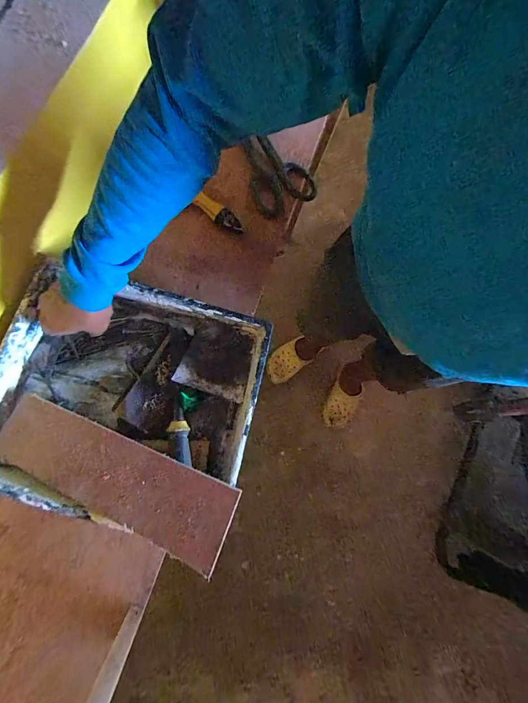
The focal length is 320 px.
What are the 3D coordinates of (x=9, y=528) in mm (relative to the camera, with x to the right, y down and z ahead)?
(-341, 231, 421)

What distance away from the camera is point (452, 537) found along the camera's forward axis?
1.041 m

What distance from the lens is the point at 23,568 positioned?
1.357 ft

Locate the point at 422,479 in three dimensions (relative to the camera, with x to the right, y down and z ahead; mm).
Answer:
(506, 407, 1167)

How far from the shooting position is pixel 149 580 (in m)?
0.432

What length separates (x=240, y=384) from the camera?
1.483 feet

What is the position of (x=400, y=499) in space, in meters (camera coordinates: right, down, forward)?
(0.429, 0.467, 1.153)

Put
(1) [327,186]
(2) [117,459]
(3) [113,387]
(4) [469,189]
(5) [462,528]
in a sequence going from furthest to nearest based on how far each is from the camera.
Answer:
(5) [462,528] > (1) [327,186] > (3) [113,387] > (2) [117,459] > (4) [469,189]

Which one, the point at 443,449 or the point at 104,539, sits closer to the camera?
the point at 104,539

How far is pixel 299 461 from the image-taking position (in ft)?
4.042

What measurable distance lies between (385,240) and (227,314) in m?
0.211

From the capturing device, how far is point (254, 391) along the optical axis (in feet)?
1.411

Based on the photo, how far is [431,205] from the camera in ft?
1.057

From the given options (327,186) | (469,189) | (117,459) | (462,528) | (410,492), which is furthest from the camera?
(410,492)

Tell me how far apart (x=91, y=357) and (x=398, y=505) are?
3.547ft

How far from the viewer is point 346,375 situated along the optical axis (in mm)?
1241

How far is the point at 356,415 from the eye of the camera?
1.263m

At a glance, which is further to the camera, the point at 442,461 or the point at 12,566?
the point at 442,461

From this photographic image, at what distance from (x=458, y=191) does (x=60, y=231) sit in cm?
47.7

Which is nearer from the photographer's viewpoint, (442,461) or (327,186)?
(327,186)

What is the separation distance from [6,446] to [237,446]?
0.929 feet

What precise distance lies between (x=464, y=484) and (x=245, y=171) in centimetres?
113.8

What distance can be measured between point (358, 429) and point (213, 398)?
935 mm
